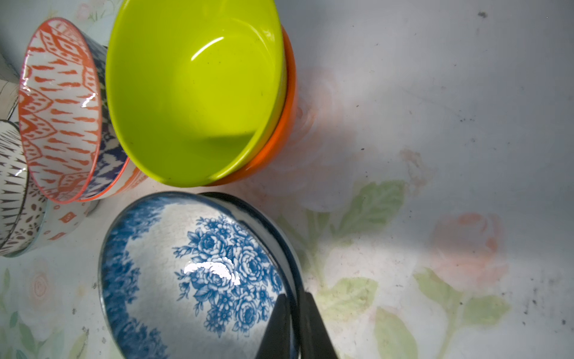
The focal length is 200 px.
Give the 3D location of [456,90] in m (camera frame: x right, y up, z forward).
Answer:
(0.114, 0.061, 0.138)

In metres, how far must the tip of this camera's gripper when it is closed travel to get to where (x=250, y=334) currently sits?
0.051

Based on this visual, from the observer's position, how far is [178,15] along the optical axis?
0.120 m

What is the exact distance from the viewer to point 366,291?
0.149 meters

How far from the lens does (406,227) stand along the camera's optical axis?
0.143 metres

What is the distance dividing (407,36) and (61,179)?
11.45 inches

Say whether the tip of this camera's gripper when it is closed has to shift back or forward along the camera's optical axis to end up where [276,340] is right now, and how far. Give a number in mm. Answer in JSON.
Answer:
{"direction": "back", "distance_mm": 29}

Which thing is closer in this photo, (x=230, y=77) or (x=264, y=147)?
(x=264, y=147)

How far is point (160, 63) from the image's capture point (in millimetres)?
129

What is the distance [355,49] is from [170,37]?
13.1cm

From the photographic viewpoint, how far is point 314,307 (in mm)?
82

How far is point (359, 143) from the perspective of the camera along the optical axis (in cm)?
15.4

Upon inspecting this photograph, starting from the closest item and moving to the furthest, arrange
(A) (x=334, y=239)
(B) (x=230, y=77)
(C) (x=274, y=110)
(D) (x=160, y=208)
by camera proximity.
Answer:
(C) (x=274, y=110) → (D) (x=160, y=208) → (B) (x=230, y=77) → (A) (x=334, y=239)

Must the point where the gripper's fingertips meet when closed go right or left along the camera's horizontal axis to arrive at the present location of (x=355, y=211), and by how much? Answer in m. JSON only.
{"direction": "right", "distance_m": 0.050}

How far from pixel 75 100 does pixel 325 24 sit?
0.224 m

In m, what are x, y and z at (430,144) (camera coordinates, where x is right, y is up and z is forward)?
(0.099, 0.027, 0.141)

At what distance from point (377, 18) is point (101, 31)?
0.318 m

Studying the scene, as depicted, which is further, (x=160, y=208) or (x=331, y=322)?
(x=331, y=322)

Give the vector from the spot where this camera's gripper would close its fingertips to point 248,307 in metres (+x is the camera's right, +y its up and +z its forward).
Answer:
(-0.026, -0.020, 0.030)

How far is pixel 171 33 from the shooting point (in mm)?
125

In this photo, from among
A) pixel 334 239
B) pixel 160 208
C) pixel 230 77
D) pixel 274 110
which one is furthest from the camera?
pixel 334 239

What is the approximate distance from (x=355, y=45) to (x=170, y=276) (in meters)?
0.206

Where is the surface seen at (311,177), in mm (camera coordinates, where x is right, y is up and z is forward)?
(18, 6, 164)

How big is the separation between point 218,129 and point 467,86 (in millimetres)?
171

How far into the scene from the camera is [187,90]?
140 millimetres

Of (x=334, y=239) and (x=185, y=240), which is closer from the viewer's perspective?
(x=185, y=240)

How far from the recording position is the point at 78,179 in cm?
16.9
